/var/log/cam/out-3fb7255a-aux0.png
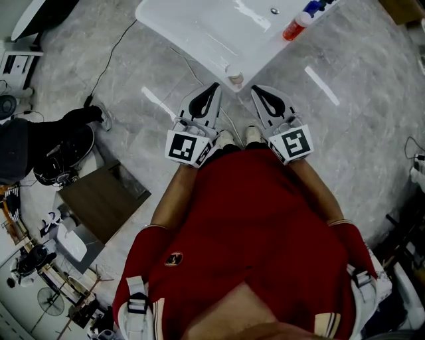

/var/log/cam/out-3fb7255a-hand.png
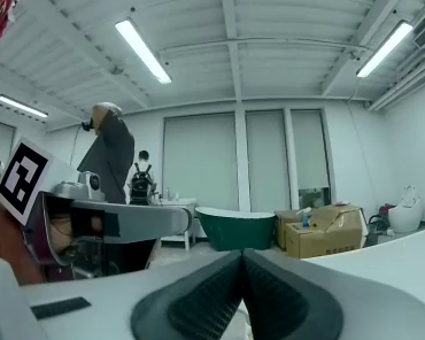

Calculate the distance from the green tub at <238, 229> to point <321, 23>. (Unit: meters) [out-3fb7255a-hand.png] 3.1
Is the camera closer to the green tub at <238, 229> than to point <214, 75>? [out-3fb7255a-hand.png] yes
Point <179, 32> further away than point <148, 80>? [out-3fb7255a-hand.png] no
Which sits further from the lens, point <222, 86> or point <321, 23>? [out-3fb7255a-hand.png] point <222, 86>
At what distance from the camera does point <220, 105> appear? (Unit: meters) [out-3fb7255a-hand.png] 3.5
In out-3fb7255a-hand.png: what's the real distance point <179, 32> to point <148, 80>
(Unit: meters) 1.3
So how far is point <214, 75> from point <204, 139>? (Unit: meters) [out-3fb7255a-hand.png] 1.3
